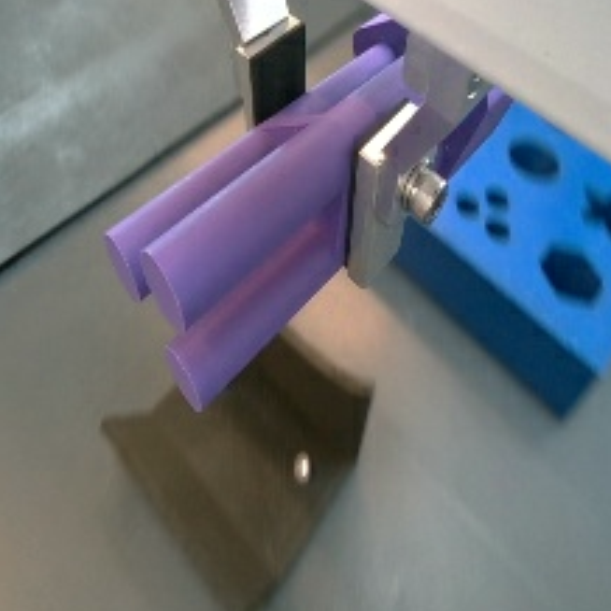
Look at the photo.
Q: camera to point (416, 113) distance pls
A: 11.0 centimeters
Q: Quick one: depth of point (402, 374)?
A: 32.5 centimeters
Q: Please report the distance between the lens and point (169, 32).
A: 43.1 centimeters
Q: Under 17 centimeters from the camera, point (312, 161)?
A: yes
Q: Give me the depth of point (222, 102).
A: 46.1 centimeters
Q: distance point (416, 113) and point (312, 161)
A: 2.8 centimeters
